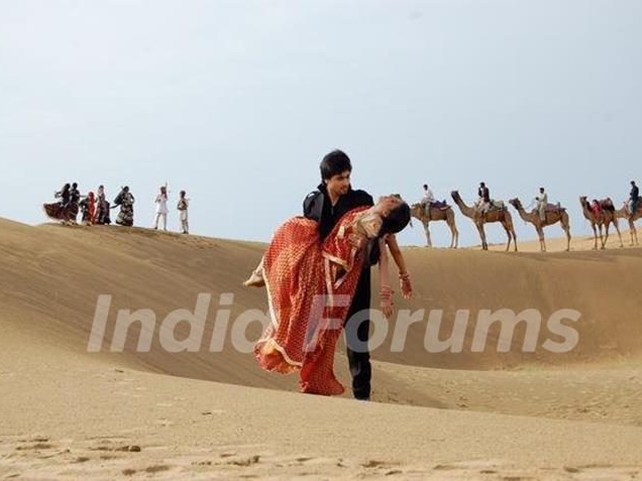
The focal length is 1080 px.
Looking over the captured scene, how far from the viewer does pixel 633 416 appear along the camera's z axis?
12472mm

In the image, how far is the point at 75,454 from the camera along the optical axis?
4.98m

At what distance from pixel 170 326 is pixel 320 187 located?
6.35 m

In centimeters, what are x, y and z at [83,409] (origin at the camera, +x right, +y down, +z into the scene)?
(-135, 96, 613)

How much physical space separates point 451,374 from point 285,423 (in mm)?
10154

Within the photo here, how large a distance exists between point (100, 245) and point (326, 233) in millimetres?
15284

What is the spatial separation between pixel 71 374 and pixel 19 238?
9727mm

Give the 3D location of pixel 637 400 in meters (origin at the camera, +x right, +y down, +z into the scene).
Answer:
(3.96, 2.01, 13.44)

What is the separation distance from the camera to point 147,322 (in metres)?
12.9

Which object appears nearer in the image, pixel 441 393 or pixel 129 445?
pixel 129 445

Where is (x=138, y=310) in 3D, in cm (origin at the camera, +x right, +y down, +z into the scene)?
(-241, 92, 1426)

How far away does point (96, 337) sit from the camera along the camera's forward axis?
10574 mm

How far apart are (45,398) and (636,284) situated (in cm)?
2540

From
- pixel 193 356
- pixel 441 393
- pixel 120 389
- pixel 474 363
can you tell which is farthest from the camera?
pixel 474 363

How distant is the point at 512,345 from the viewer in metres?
24.4

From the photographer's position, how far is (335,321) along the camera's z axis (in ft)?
23.8

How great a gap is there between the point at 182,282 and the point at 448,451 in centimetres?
1481

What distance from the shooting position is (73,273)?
14871 millimetres

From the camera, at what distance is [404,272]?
7412 millimetres

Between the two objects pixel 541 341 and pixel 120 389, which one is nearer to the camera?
pixel 120 389

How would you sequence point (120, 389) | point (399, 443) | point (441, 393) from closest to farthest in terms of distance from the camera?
point (399, 443) → point (120, 389) → point (441, 393)

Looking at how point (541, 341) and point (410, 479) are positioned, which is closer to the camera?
point (410, 479)

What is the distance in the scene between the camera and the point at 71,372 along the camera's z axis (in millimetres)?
7518
